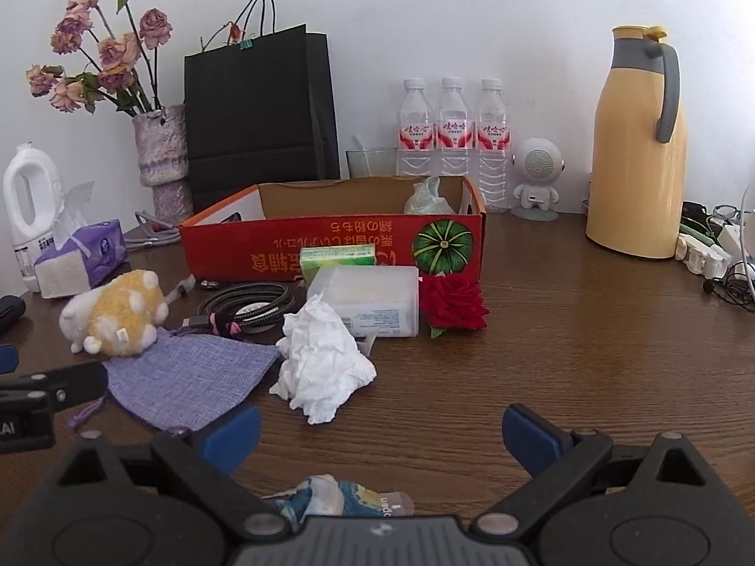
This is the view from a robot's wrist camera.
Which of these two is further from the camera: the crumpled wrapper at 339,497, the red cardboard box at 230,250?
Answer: My answer is the red cardboard box.
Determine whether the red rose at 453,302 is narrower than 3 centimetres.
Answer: No
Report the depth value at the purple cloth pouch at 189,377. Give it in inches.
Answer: About 10 inches from the camera.
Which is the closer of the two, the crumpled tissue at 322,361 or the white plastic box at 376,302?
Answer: The crumpled tissue is in front.
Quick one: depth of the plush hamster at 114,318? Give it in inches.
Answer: The depth is 10 inches.
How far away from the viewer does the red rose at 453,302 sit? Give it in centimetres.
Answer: The red rose at 453,302 sits about 30 centimetres away.
